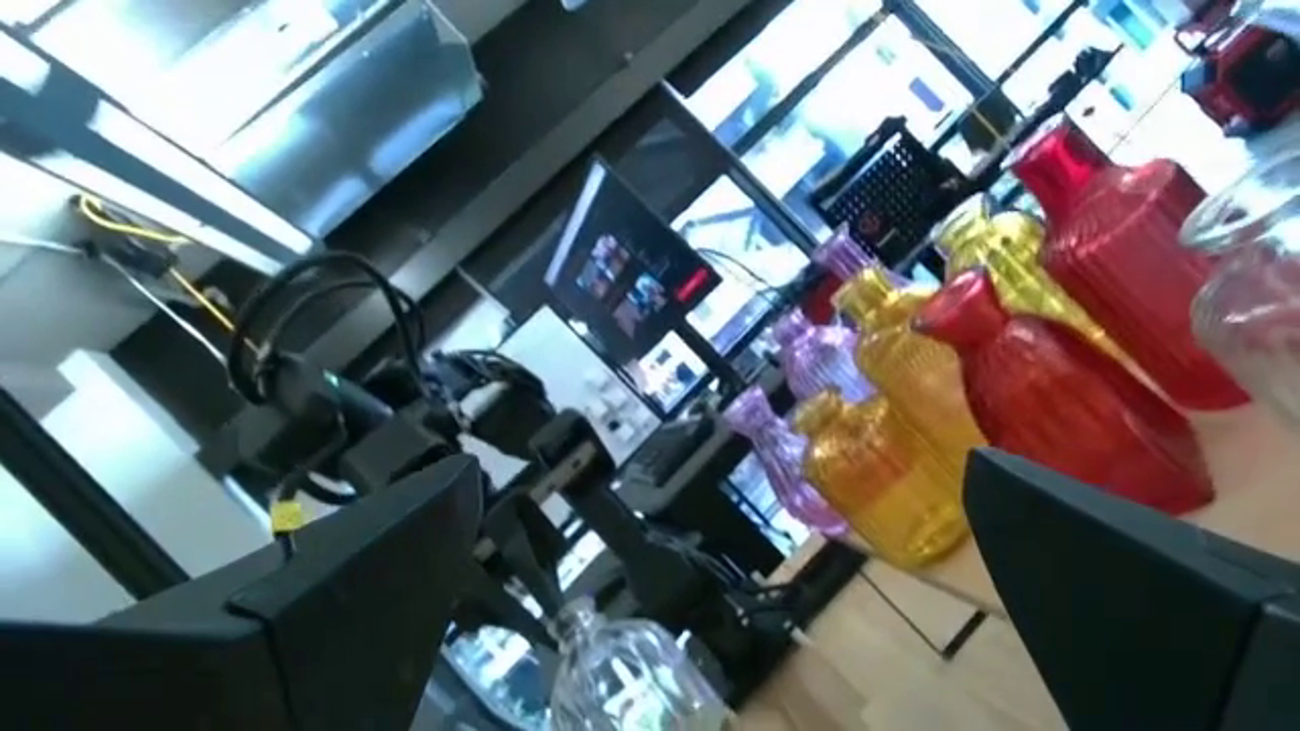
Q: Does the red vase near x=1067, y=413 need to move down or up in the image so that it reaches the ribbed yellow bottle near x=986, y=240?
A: Up
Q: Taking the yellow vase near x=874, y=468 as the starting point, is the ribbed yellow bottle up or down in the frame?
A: Up
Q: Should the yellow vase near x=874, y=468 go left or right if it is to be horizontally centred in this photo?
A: Left
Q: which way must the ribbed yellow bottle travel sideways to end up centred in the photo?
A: Left
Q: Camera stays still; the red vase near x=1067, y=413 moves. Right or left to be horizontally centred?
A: Left
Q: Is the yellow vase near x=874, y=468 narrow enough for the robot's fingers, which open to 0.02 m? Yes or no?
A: No
